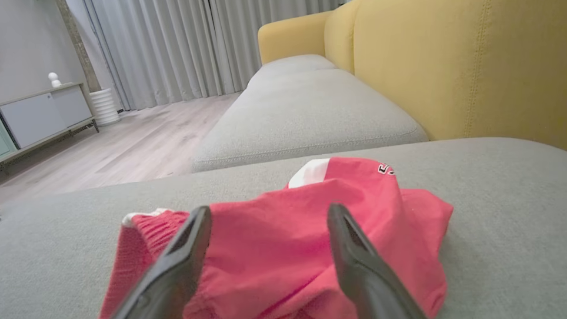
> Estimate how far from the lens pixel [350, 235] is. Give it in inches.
~3.5 inches
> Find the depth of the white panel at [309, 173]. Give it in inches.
~11.1 inches
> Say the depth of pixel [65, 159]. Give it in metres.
~2.152 metres
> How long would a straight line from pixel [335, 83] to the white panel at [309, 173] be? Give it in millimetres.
~875 millimetres
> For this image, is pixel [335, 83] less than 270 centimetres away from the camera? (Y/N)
Y
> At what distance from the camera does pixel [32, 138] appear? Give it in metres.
~2.084 metres
